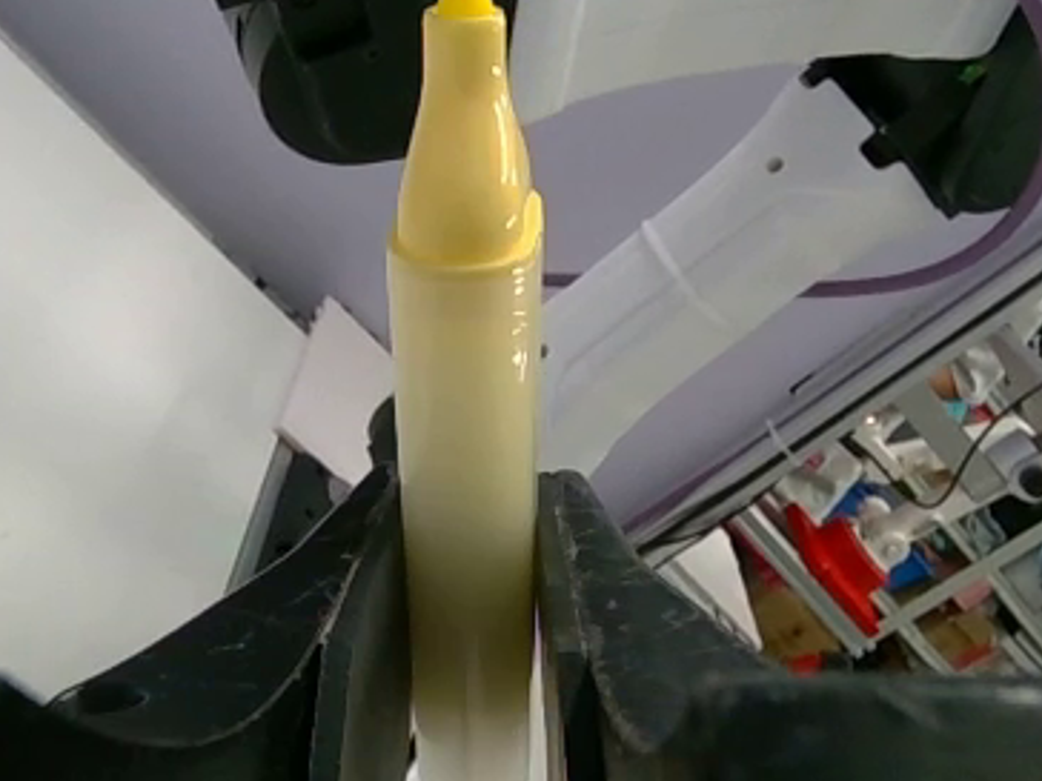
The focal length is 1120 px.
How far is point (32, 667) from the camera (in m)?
0.39
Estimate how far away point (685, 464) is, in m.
0.86
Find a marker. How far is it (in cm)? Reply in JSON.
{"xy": [465, 258], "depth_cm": 10.0}
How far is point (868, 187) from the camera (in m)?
0.41
